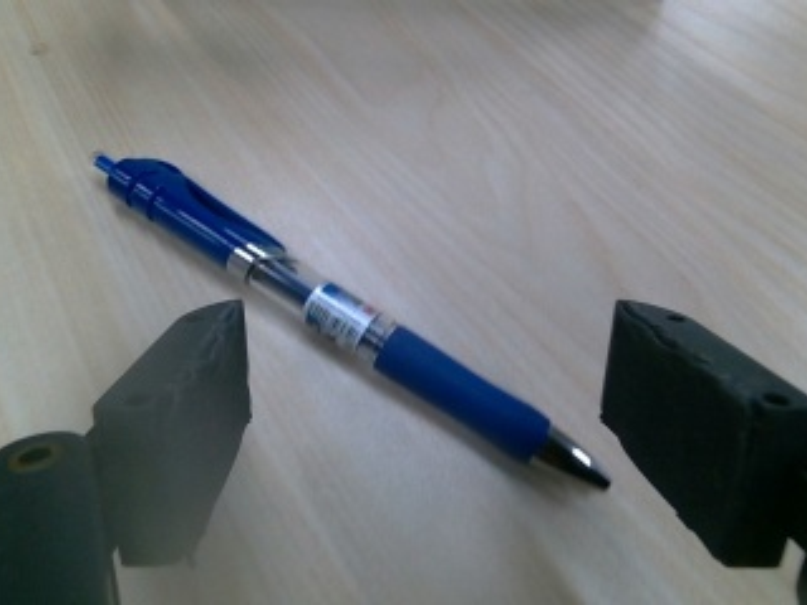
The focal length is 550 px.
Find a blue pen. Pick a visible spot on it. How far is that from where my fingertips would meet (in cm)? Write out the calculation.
Where the fingertips would meet: pixel (423, 334), depth ≈ 11.2 cm
Blue pen: pixel (147, 182), depth ≈ 14.3 cm
Forward = object depth − fingertip depth = 14.3 − 11.2 = 3.1 cm
Right of the fingertips ≈ -7.0 cm
Down from the fingertips ≈ -3.8 cm
Total distance = √(forward² + right² + down²) = √(3.1² + (-7.0)² + (-3.8)²) = 8.5 cm
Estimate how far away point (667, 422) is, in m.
0.080
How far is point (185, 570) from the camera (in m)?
0.107
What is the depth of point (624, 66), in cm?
19.5
